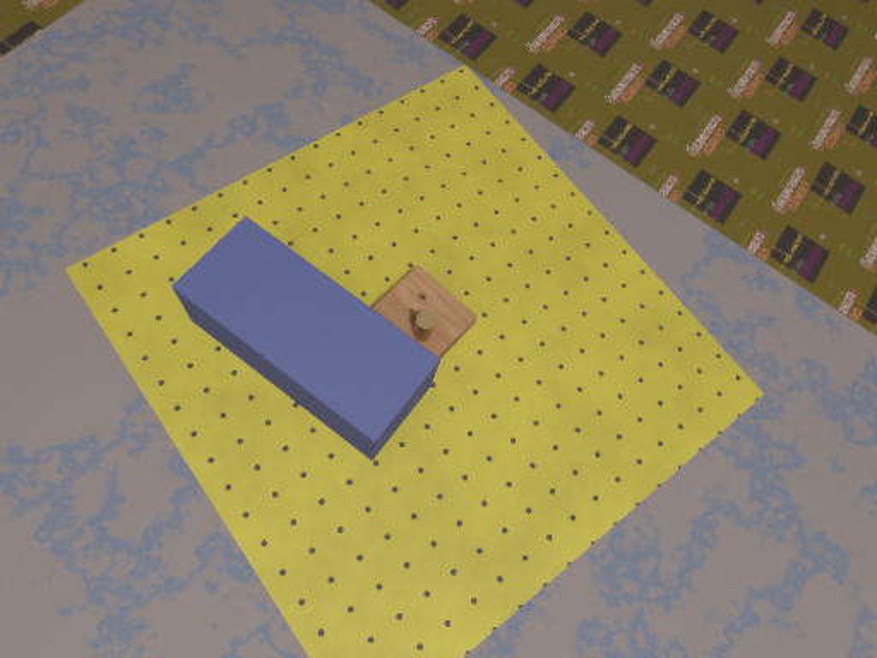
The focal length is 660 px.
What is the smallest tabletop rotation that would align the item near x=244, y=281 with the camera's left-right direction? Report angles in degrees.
roughly 36°

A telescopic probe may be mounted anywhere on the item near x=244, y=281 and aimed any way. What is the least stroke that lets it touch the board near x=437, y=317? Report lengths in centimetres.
roughly 1 cm

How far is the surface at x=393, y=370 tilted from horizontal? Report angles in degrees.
roughly 0°

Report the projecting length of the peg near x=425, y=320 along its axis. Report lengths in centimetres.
roughly 3 cm

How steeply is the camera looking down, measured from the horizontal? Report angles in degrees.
roughly 67°

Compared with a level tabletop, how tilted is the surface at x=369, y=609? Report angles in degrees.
roughly 0°

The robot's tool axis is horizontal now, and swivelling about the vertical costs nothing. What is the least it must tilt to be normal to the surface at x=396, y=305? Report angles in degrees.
roughly 90°

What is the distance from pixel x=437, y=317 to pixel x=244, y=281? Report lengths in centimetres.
roughly 15 cm

